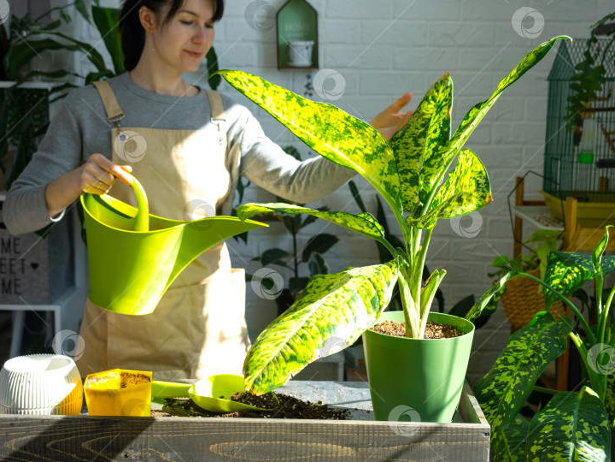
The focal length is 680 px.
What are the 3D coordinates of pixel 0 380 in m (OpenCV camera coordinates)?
(-0.41, 0.20, 0.91)

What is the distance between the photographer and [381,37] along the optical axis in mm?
2666

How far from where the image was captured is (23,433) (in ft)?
2.90

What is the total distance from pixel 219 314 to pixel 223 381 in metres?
0.57

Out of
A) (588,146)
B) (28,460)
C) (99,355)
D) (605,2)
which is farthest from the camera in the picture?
(605,2)

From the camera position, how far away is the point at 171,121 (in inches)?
63.8

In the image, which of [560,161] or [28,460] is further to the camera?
[560,161]

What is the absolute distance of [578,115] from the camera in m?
2.03

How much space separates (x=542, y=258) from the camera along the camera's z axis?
2.00 m

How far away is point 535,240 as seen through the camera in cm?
215

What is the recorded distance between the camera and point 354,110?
2699 mm

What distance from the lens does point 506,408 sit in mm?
1059

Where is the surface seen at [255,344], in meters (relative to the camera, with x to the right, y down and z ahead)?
(-0.06, 0.12, 0.73)

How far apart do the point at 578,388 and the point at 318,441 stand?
1.47 m

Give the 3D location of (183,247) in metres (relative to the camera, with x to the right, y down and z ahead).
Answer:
(-0.17, 0.02, 0.96)

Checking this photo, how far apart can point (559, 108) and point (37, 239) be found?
188 cm

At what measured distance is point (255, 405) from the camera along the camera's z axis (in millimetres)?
978

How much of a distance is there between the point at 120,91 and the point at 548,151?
5.29 feet

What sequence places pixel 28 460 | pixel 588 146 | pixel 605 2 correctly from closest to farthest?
pixel 28 460
pixel 588 146
pixel 605 2

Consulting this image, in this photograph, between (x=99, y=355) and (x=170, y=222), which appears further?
(x=99, y=355)

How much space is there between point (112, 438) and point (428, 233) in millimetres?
494

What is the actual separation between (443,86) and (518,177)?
5.58 ft

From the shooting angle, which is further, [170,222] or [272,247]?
[272,247]
